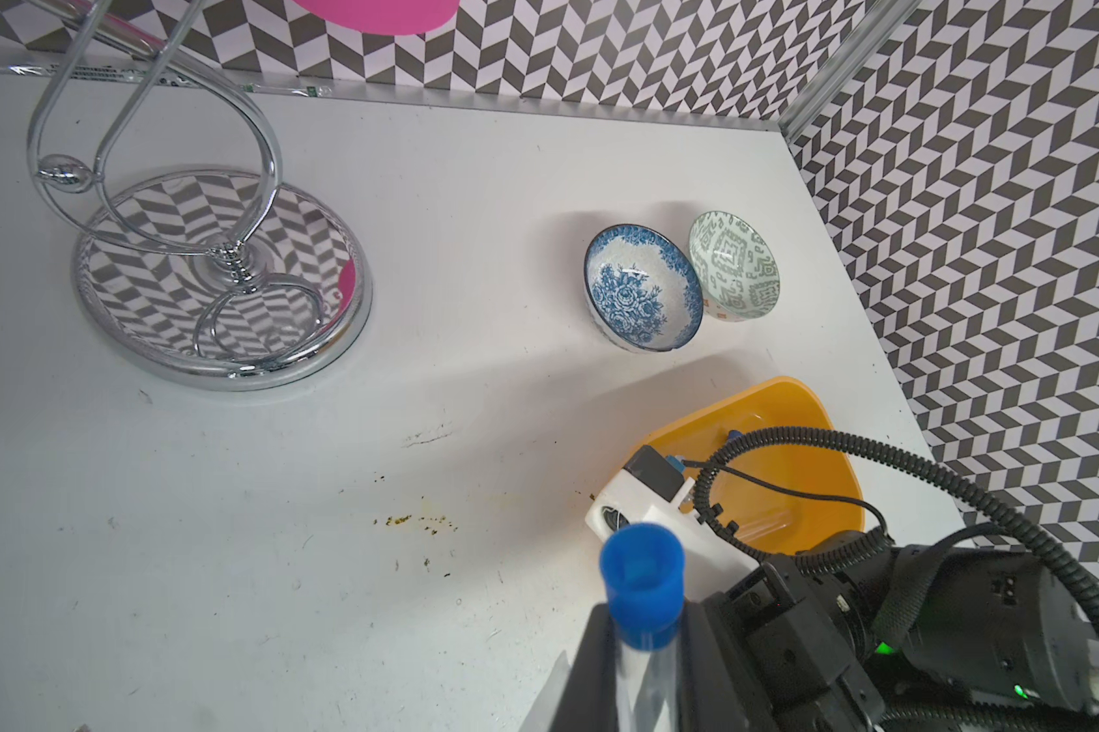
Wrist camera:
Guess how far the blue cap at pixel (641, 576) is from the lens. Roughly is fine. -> 8 cm
